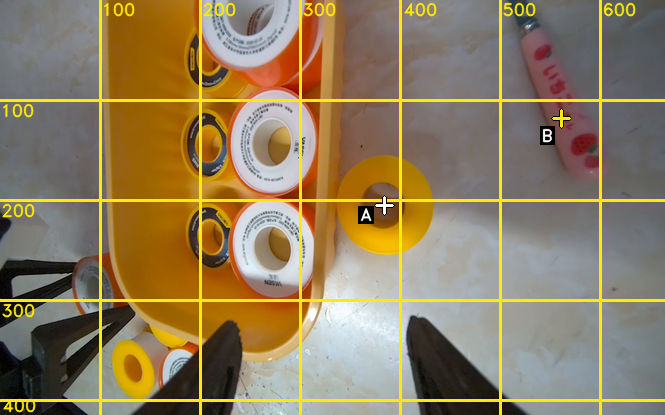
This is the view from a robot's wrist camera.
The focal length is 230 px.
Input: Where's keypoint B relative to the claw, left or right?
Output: For alignment with keypoint B, the direction of travel is right.
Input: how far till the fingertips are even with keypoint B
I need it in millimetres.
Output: Counting only the direction the gripper points, keypoint B is ahead of the jaw tips by 71 millimeters.
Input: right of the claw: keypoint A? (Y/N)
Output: Y.
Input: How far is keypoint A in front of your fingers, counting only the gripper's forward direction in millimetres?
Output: Ignoring sideways offset, keypoint A is ahead of the fingertips along the gripper's axis by 88 millimeters.
